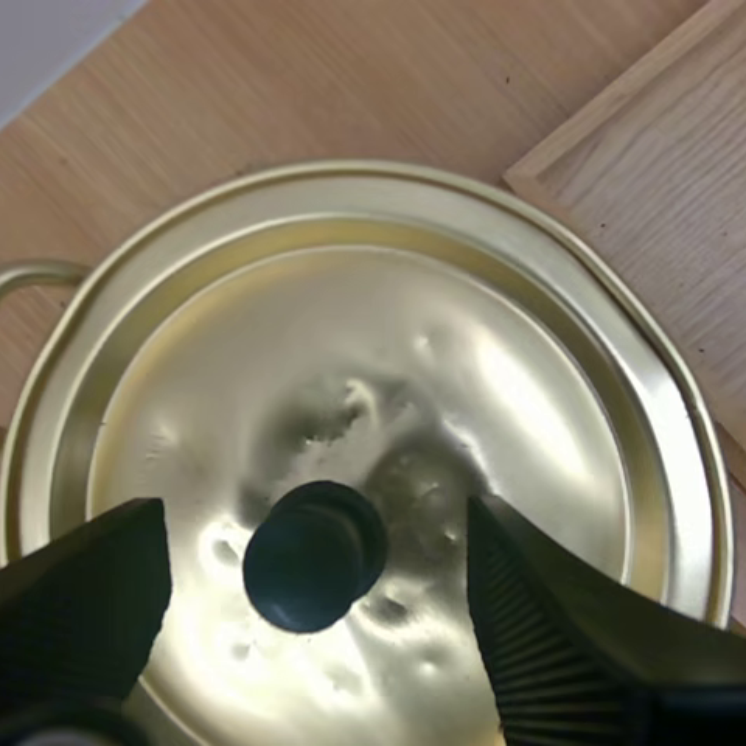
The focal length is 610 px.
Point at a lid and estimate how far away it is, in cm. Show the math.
Location: (386, 330)
Opposite edges: (6, 453), (717, 453)
Size in pixels = 717 - 6 = 711 px
Real size ≈ 16.0 cm
Depth = focal length × real size / size in pixels = 610 × 16.0 / 711 = 13.7 cm
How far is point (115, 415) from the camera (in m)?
0.146
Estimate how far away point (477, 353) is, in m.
0.137
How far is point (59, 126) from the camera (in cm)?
23.3
